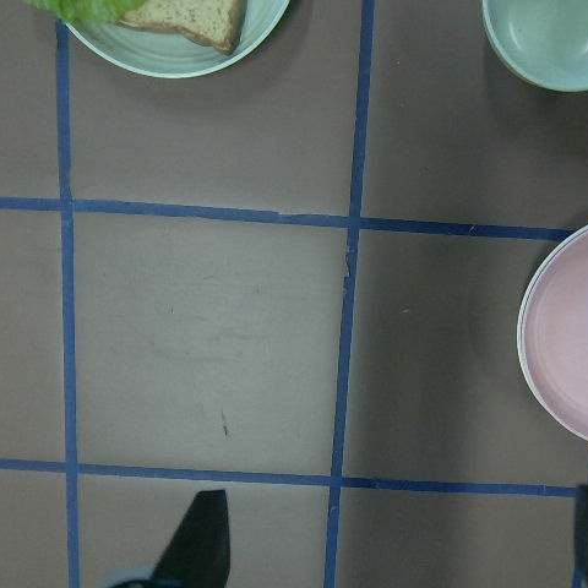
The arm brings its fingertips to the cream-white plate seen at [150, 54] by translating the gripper 17.5 centimetres to the left, 21.8 centimetres up and 31.6 centimetres forward.
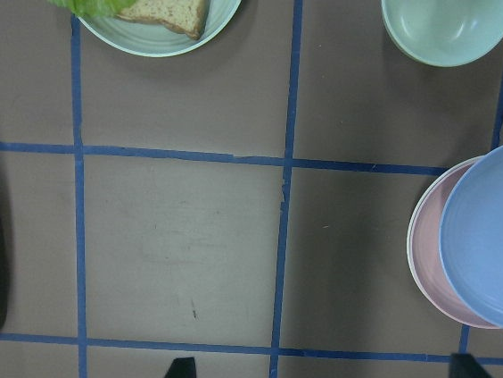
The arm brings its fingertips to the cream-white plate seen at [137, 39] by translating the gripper 17.7 centimetres to the left, 21.8 centimetres up and 31.4 centimetres forward.
